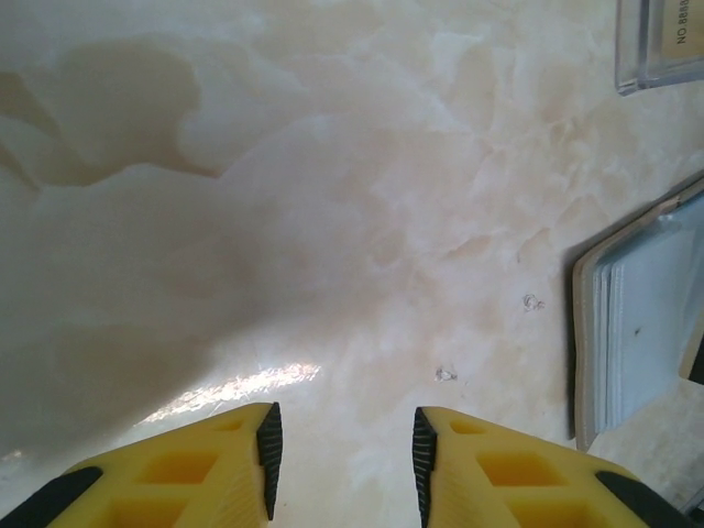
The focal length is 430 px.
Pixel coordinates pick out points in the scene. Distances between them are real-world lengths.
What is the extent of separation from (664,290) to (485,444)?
0.216m

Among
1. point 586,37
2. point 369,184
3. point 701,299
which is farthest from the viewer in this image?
point 701,299

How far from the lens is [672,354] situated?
0.845 feet

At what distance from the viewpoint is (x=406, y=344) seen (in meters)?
0.142

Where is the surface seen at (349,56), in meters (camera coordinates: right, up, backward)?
(0.001, 0.054, -0.111)

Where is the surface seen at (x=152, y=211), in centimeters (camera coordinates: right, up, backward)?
(-4.1, 1.2, -9.2)

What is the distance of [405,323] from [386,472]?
0.054 metres

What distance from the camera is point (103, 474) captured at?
62 mm

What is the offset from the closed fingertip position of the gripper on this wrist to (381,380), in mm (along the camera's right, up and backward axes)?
(11, -2, -45)

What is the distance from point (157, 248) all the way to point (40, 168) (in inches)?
1.02

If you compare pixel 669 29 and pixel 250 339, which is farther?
pixel 669 29

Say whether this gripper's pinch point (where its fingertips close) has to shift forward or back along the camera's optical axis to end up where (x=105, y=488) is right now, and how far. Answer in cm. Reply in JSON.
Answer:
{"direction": "back", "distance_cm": 3.5}

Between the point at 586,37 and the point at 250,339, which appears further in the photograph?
the point at 586,37

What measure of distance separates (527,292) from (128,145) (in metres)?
0.150

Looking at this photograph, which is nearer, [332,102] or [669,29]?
[332,102]

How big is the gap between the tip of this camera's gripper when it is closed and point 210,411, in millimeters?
38

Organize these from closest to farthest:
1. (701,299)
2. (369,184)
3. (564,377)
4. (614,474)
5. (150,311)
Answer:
(614,474) → (150,311) → (369,184) → (564,377) → (701,299)

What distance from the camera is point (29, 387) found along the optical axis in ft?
0.283

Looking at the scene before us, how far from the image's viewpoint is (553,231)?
6.94 inches

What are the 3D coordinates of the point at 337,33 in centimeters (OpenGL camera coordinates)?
(-0.2, 5.9, -10.8)

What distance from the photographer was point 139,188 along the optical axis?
0.296 ft

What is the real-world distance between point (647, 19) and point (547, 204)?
0.090m

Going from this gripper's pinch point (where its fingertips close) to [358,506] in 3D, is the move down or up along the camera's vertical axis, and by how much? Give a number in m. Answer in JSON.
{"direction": "down", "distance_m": 0.046}

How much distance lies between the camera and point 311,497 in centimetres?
13.3

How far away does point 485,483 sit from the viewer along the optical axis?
0.061 metres

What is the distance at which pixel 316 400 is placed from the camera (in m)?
0.126

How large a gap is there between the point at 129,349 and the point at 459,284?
104 millimetres
